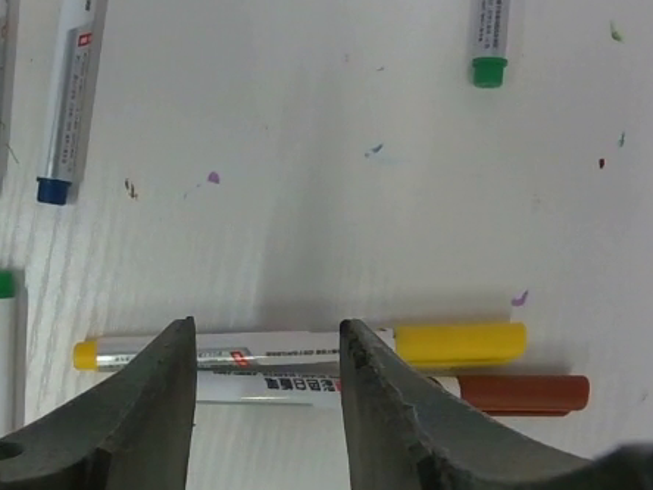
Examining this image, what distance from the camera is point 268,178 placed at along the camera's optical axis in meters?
0.202

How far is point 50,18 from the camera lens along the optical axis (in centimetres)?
19.1

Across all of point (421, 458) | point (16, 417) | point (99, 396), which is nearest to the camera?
point (421, 458)

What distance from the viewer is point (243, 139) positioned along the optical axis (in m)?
0.200

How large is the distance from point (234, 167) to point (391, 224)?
54 mm

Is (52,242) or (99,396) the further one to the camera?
(52,242)

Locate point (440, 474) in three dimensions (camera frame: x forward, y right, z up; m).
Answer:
(0.064, 0.011, -0.023)

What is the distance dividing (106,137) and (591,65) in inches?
6.18

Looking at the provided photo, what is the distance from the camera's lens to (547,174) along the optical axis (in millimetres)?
213

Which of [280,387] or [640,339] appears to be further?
[640,339]

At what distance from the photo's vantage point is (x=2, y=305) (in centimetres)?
18.5

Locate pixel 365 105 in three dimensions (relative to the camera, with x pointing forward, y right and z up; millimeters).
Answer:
(205, 12, 44)

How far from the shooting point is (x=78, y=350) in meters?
0.190

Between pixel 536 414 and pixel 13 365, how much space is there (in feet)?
0.553

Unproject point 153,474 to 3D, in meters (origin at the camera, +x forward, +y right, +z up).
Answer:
(0.089, -0.025, -0.033)

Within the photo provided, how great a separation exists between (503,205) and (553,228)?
19 millimetres

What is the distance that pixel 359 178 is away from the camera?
0.674 ft

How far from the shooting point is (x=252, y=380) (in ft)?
0.647

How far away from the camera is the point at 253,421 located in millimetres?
205

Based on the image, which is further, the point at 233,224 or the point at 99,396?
the point at 233,224

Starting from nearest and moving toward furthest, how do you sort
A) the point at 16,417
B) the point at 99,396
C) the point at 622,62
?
the point at 99,396 → the point at 16,417 → the point at 622,62

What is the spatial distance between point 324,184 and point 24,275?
9.9 centimetres

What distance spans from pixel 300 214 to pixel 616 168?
0.105 metres
